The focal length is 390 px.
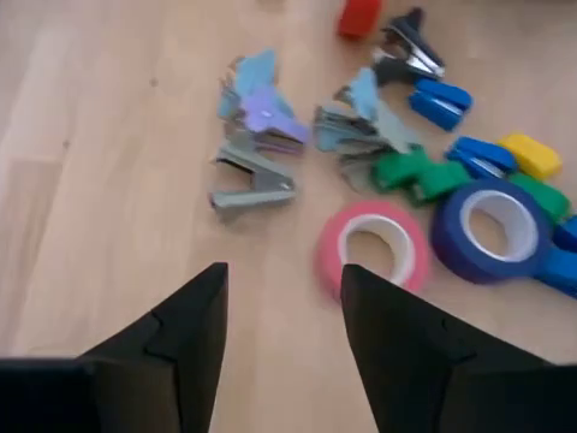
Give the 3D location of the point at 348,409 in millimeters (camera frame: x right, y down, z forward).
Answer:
(32, 105, 215)

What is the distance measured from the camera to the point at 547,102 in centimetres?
30.2

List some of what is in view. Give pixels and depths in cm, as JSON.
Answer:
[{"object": "pink roll", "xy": [375, 250], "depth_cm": 24.9}]

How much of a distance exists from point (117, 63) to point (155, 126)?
6.4 centimetres

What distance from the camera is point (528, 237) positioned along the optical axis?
24.0 cm

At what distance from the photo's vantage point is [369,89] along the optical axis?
241 millimetres

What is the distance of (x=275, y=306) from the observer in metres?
0.230

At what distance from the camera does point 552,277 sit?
241 millimetres

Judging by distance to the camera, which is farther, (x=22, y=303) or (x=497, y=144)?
(x=497, y=144)

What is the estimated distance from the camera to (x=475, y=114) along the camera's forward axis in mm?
292

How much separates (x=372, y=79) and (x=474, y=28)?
0.139 metres

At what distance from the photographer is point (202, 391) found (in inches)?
2.95

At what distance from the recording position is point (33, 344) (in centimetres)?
20.7

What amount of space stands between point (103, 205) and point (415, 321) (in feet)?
0.720

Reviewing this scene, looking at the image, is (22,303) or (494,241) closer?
(22,303)

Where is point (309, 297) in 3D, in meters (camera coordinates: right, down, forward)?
(0.012, 0.048, 0.234)

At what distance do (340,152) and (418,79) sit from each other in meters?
0.082

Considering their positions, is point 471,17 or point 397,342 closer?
point 397,342
